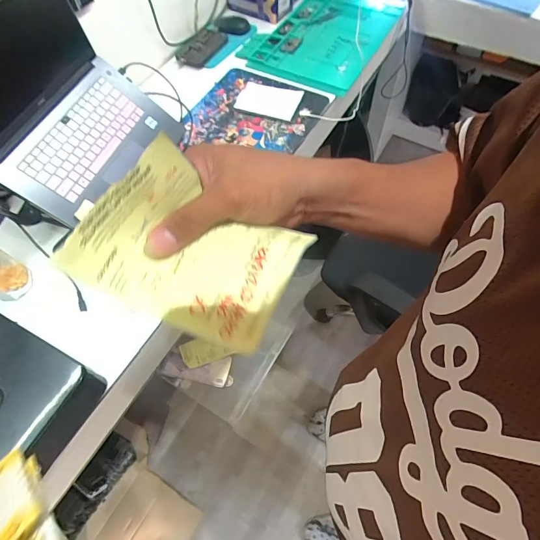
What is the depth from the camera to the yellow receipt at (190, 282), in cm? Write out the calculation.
Opposite edges: (93, 204), (269, 321)
Actual span parallel to the image plane ≈ 13.4 cm
Span in pixels = √((269 - 93)² + (321 - 204)²) = 211 px
Focal length ≈ 370 px
Depth = focal length × actual span / span in pixels = 370 × 13.4 / 211 = 23.5 cm
